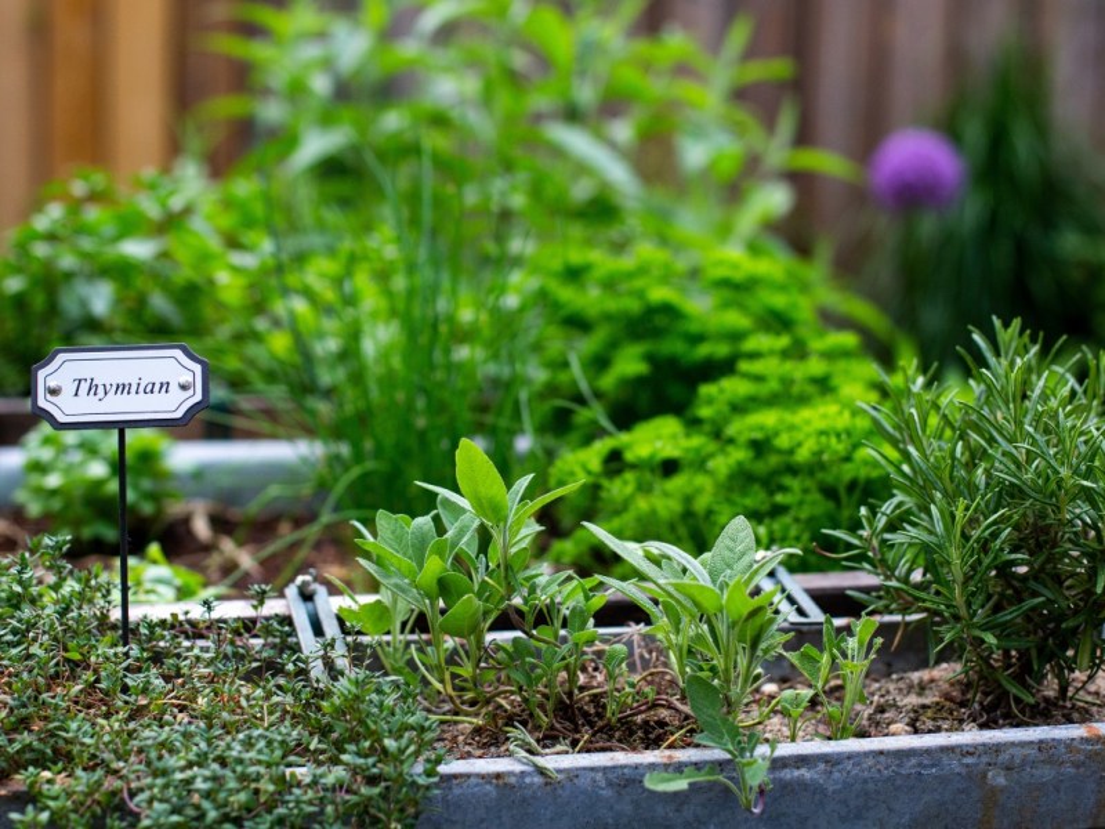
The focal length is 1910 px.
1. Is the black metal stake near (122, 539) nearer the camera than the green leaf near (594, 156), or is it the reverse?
the black metal stake
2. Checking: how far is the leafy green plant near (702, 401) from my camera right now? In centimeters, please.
~113.2 centimeters
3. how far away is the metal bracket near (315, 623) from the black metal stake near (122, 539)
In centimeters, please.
~12.2 centimeters
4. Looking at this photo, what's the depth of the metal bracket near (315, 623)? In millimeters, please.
~939 millimeters
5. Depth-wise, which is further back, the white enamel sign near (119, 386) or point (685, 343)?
point (685, 343)
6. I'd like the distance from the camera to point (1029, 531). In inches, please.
~33.9 inches
